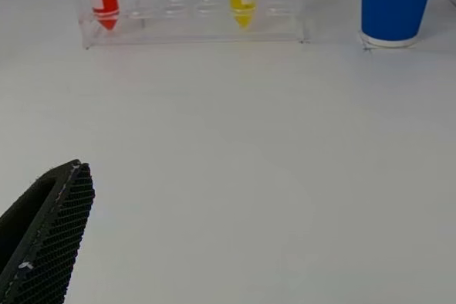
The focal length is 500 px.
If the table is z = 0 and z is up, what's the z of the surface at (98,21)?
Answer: Measured up from the table, the surface at (98,21) is at 2.2 cm.
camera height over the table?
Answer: The camera is 21.0 cm above the table.
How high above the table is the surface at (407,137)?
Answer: Relative to the table, the height of the surface at (407,137) is 0.0 cm.
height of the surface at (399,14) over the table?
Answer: The surface at (399,14) is 3.7 cm above the table.
